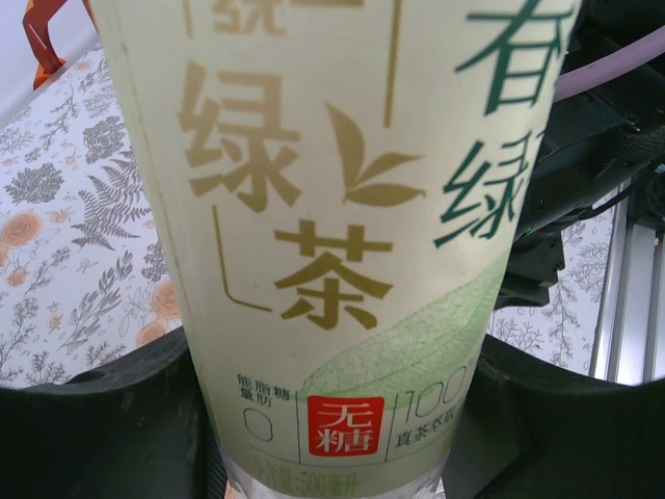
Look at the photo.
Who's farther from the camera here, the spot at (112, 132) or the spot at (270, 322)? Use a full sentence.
Looking at the spot at (112, 132) and the spot at (270, 322), the one further back is the spot at (112, 132).

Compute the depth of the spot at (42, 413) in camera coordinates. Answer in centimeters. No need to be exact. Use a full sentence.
The camera sees the spot at (42, 413) at a depth of 5 centimetres.

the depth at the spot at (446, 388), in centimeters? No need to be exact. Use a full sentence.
The estimated depth of the spot at (446, 388) from the camera is 8 centimetres.

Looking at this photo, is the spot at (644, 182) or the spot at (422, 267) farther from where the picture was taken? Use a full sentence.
Of the spot at (644, 182) and the spot at (422, 267), the more distant from the viewpoint is the spot at (644, 182).

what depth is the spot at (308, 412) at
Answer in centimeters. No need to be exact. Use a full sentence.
Seen from the camera, the spot at (308, 412) lies at a depth of 7 centimetres.

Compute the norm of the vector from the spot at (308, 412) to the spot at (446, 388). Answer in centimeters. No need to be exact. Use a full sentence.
The Euclidean distance from the spot at (308, 412) to the spot at (446, 388) measures 3 centimetres.

